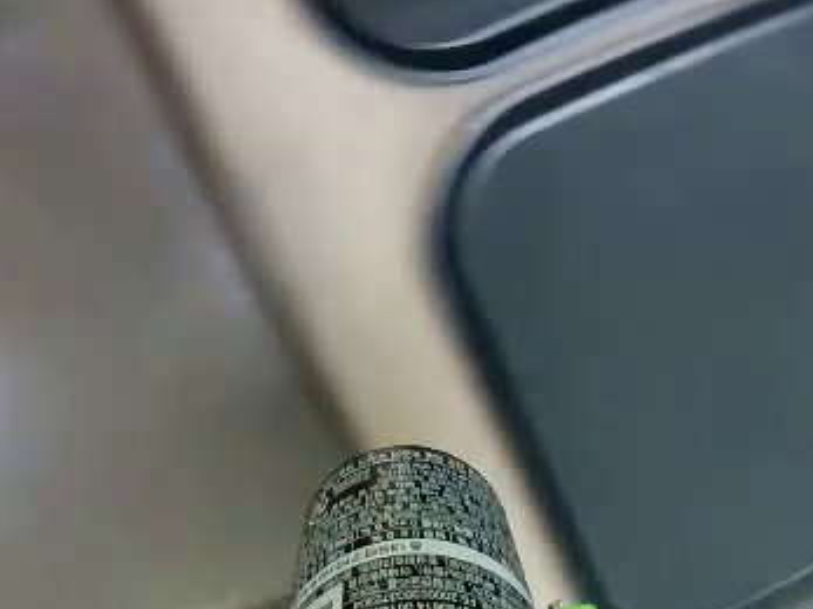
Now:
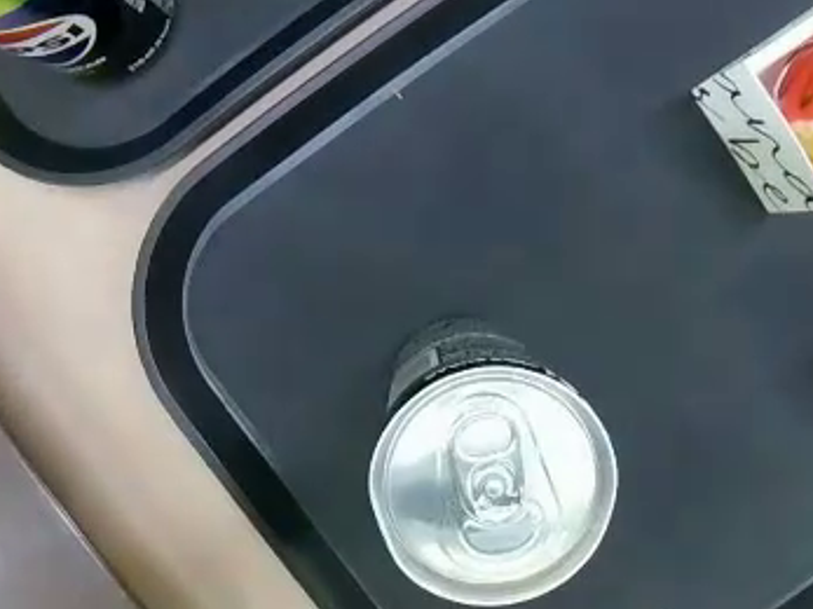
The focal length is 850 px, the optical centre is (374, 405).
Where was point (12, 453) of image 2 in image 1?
[264, 308]
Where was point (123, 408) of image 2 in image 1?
[382, 283]
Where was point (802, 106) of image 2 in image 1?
out of view
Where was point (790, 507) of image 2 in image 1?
out of view
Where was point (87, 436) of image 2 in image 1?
[341, 303]
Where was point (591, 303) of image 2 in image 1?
[788, 270]
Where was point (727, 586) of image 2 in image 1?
out of view
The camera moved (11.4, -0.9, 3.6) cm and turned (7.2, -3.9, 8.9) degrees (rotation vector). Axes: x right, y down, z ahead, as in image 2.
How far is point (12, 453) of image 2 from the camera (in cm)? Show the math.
Match in image 1: (264, 308)
Lens distortion: too large to triangulate
Depth by eye ≈ 30.3 cm
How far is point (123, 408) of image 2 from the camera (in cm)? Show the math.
Match in image 1: (382, 283)
Lens distortion: small
With the camera's turn undone = (382, 283) rotated by (-7.2, 3.9, -8.9) degrees = (429, 386)
Disparity in x = 429 − 123 = 306 px
Pixels from centre = 429 − 374 = 55 px
Depth = (focal length × move right − pixels from centre × move ahead) / disparity = (850 × 11.4 − 55 × 3.6) / 306 = (9690 − 198) / 306 = 9492 / 306 = 31.0 cm
